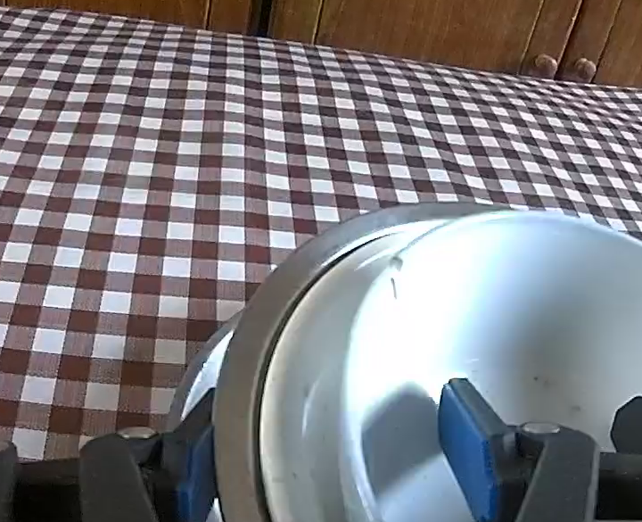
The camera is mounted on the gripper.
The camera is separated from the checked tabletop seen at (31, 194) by 15.0 in.
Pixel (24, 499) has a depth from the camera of 3.4 in.
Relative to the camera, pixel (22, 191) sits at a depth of 15.0 in.
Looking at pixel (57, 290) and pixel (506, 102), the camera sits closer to pixel (57, 290).
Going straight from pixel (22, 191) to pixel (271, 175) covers 6.5 in.
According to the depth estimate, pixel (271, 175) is 17.5 in from the camera.
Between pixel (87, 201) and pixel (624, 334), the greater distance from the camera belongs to pixel (87, 201).
